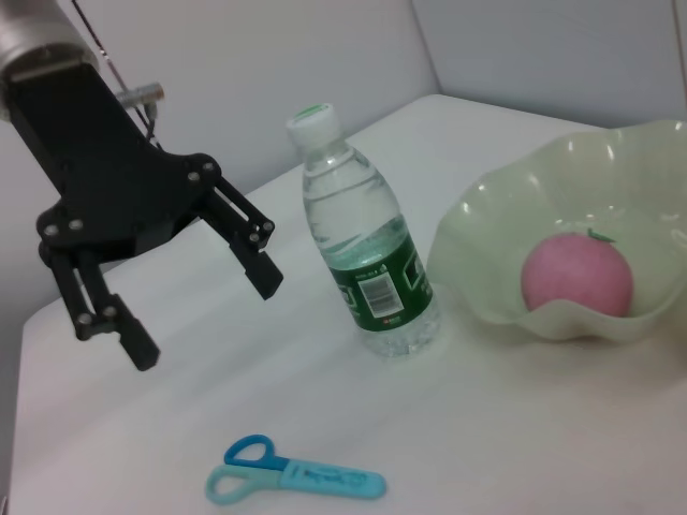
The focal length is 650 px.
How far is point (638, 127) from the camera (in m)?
0.475
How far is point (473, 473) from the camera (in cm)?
35.0
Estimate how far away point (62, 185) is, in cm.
31.8
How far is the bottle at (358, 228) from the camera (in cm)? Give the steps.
True span ≈ 17.8 cm
Edge pixels: (302, 112), (418, 349)
Apparent span = √((418 − 302)² + (349 − 112)²) = 264 px
Distance from the camera = focal length × true span / apparent span = 650 × 17.8 / 264 = 43.8 cm
